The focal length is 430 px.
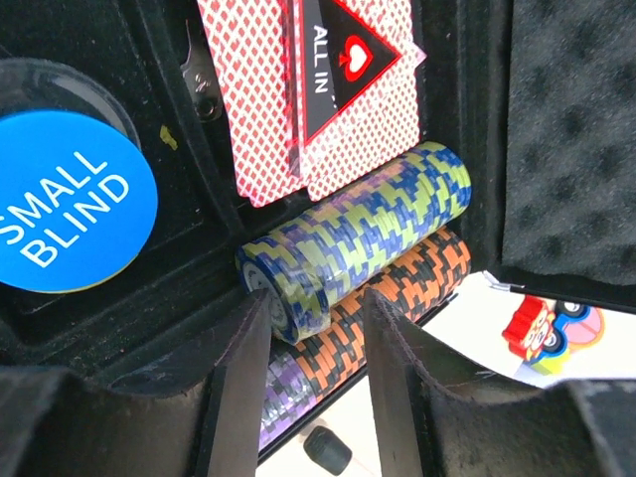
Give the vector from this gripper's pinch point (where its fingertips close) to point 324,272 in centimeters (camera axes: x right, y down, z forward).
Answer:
(0.3, -1.6, 0.8)

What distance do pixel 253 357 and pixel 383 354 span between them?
31 millimetres

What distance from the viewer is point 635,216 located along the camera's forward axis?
0.653ft

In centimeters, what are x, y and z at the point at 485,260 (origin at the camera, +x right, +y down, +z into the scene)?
(9.3, 1.2, 23.8)

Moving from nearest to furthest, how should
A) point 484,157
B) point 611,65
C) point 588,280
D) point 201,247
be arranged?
point 201,247
point 611,65
point 484,157
point 588,280

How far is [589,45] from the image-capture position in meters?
0.171

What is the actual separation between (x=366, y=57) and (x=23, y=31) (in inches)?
4.02

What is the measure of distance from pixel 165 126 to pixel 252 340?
0.078 metres

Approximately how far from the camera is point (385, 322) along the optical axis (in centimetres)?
10.8

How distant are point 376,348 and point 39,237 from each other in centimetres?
9.3

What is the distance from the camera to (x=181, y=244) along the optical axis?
0.152 m

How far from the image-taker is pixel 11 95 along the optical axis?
10.4 centimetres

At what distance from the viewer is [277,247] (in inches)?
6.04

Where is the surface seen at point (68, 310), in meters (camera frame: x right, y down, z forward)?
(-0.077, 0.022, 0.131)

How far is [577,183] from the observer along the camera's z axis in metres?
0.204

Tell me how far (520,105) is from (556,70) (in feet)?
0.067

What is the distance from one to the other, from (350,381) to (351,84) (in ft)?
0.445

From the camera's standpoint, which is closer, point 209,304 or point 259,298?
point 259,298

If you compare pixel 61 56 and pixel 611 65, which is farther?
pixel 611 65

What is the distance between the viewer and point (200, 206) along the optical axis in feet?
0.510

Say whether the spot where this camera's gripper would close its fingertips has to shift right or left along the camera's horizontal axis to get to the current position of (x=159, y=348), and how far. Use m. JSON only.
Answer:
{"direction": "left", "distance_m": 0.059}

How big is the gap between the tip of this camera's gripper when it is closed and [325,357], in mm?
34

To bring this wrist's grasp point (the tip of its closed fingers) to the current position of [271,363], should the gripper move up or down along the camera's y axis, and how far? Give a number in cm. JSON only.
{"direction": "down", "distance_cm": 2.1}

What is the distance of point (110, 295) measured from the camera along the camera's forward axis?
5.34 inches

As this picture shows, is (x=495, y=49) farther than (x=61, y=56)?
Yes

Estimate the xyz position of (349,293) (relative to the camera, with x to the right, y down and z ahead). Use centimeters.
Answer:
(1.2, 2.2, 17.1)

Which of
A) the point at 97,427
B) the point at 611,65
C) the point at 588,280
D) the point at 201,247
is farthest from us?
the point at 588,280
